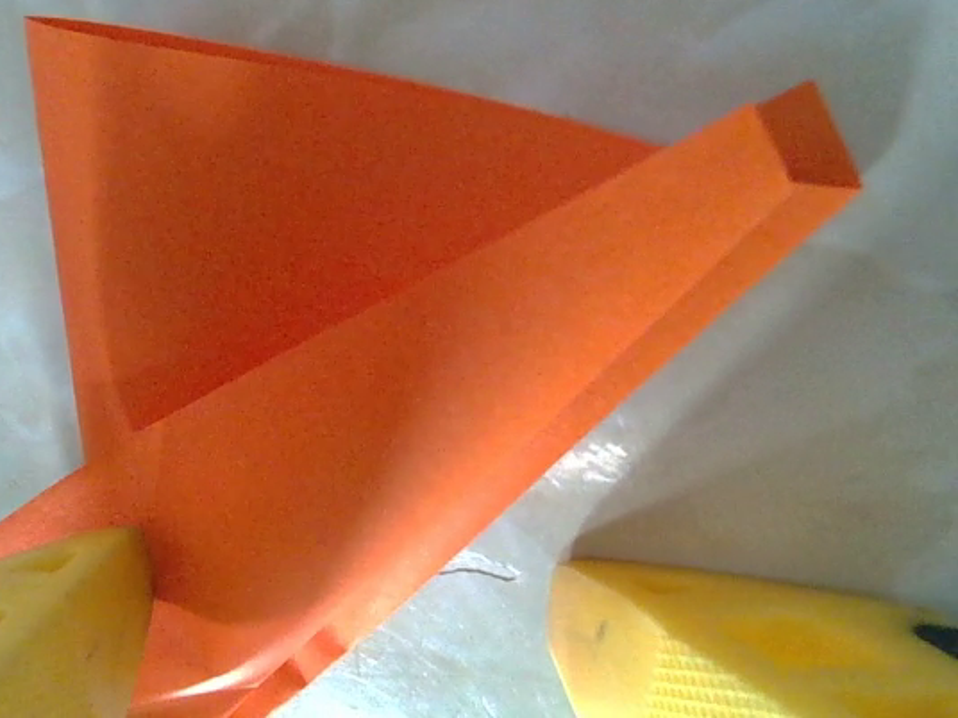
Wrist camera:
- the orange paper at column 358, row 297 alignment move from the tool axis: Left: 0.004m; up: 0.038m.
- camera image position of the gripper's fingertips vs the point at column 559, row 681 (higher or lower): Higher.
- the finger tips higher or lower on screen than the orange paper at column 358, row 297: Lower.
